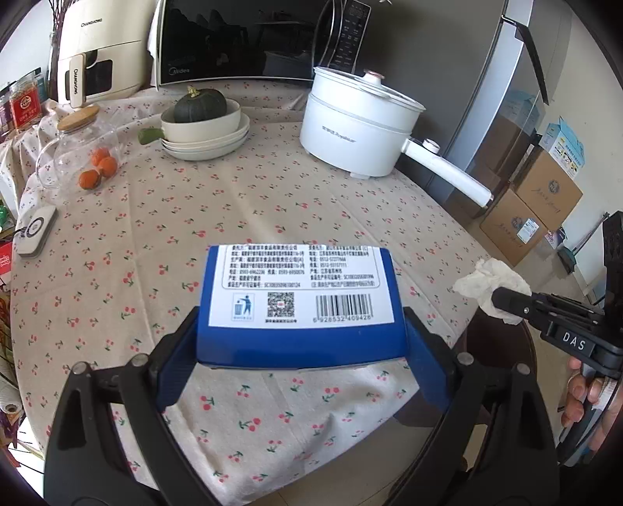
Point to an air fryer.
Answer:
(97, 51)

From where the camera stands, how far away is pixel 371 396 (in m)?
0.181

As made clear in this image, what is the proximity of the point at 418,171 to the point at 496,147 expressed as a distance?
10.91 inches

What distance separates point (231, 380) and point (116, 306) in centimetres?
14.4

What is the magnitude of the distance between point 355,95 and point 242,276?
1.189 feet

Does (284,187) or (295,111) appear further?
(295,111)

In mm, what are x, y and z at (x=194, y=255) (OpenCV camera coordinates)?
(-123, 12, 259)

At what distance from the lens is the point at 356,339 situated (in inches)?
3.64

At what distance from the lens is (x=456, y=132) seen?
1.507 ft

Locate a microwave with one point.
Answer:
(249, 39)

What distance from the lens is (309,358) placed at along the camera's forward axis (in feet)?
0.287

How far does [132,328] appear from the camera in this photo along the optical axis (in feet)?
0.601

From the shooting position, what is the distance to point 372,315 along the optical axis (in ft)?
0.323

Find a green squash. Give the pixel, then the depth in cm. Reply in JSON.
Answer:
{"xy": [200, 106], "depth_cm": 33.0}

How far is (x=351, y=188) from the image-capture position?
0.415m

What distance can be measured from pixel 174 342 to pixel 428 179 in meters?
0.680

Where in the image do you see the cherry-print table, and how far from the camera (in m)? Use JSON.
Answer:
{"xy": [233, 202], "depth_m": 0.331}

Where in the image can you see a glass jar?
[78, 152]

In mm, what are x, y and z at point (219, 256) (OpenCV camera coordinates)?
(-38, 5, 107)

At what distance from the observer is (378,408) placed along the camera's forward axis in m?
0.176

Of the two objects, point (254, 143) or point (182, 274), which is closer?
point (182, 274)

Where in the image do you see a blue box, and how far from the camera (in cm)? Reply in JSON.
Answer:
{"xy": [300, 299], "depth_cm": 10.0}

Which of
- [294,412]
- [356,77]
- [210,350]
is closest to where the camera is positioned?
[210,350]
